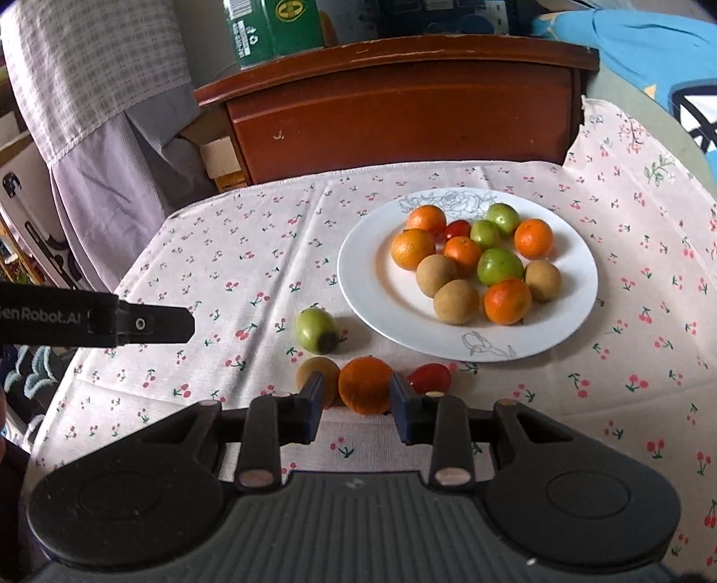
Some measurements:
Input: farther from camera: the spot at pixel (197, 192) than the spot at pixel (470, 212)? Answer yes or no.
Output: yes
Input: Work out how much farther the spot at pixel (209, 302) lies from the camera than the spot at pixel (369, 445) does.
Output: 4.6 in
Input: please estimate depth for the spot at pixel (302, 405)
Output: 3.9 in
Input: What's farther from the viewpoint: the spot at pixel (299, 495) or the spot at pixel (371, 123)?
Output: the spot at pixel (371, 123)
